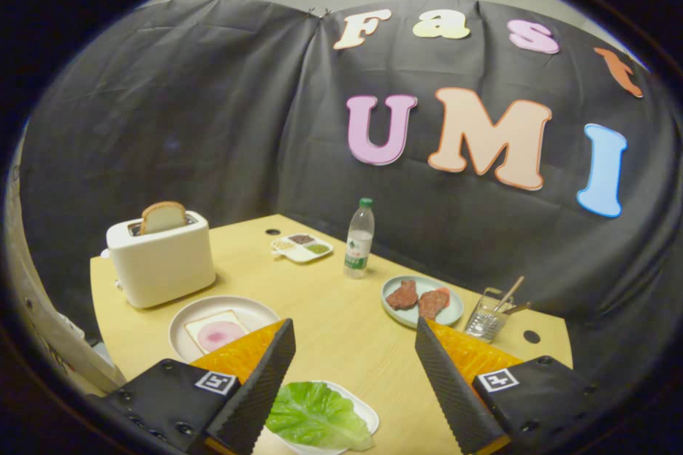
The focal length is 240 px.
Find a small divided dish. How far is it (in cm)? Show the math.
Pixel: (302, 247)
Opposite edges: (272, 248), (332, 248)
Apparent span = 332 − 272 = 60 px
Physical span ≈ 18.4 cm
Distance from the camera = focal length × physical span ÷ apparent span = 240 × 18.4 ÷ 60 = 73.6 cm
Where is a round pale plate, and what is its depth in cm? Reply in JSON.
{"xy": [180, 333], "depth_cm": 28.1}
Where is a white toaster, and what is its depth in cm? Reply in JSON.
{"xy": [160, 260], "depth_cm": 32.0}
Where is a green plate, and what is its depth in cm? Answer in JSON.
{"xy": [397, 314], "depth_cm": 46.2}
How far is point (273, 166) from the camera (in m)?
1.08
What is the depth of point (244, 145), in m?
0.95
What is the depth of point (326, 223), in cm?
100.8
